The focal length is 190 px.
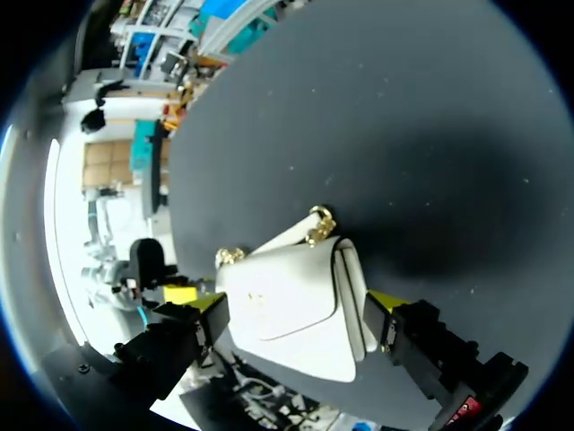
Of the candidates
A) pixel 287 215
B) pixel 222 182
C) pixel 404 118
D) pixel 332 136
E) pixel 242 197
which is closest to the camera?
pixel 404 118

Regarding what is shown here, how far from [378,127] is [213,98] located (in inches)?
14.84

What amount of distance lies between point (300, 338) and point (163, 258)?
0.281 metres

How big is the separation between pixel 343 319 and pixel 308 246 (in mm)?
66

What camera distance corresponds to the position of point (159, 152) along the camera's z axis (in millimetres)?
1009

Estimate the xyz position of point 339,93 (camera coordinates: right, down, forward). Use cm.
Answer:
(4.4, -13.3, 16.0)

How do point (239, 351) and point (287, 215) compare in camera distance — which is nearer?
point (287, 215)

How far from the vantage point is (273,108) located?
0.219 meters

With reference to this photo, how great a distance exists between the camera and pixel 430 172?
0.121 metres

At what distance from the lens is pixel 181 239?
52.4cm

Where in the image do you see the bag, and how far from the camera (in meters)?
(287,310), 0.156 meters

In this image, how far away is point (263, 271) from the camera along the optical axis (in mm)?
179

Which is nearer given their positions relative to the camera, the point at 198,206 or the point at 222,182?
the point at 222,182

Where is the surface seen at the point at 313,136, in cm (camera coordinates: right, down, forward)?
(1.8, -9.3, 18.7)

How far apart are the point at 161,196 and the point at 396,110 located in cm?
138.1

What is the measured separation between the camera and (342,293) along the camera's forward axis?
5.27 inches

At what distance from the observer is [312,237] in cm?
16.5

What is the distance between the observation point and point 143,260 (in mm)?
232
